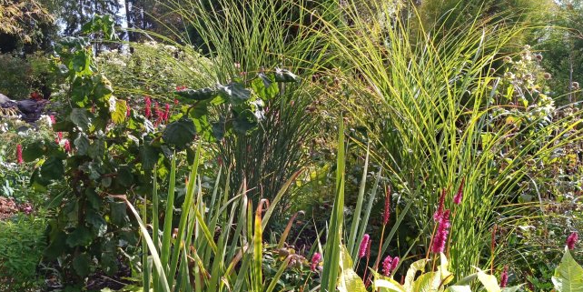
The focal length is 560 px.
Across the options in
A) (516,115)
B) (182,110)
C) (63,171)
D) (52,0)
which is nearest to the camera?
(63,171)

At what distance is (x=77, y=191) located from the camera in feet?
7.49

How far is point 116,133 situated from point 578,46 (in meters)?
12.4

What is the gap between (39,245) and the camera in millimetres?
2312

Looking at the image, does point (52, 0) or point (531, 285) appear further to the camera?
point (52, 0)

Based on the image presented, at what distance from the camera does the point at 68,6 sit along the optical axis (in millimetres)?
25038

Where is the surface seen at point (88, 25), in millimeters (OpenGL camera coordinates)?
(-856, 510, -2396)

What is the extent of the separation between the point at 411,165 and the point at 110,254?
4.42ft

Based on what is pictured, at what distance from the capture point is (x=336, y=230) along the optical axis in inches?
52.3

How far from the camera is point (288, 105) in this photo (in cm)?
299

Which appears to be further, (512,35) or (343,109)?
(343,109)

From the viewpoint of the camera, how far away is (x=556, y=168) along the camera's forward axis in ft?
9.52

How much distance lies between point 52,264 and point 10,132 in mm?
4077

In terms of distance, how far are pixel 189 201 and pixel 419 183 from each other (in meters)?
1.46

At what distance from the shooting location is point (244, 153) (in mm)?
2928

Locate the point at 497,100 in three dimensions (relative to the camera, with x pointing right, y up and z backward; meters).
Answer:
(1.43, 0.31, -3.90)

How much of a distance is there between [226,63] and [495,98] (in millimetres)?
1947

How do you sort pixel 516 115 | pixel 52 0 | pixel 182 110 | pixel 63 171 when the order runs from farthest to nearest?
pixel 52 0 → pixel 516 115 → pixel 182 110 → pixel 63 171

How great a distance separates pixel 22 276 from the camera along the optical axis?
2290 millimetres

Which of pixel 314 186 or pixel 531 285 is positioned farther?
pixel 314 186

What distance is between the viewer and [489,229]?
2512 millimetres

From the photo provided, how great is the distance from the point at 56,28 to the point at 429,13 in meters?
16.7

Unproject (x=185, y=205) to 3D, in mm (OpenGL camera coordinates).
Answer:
(-247, -138, -1317)
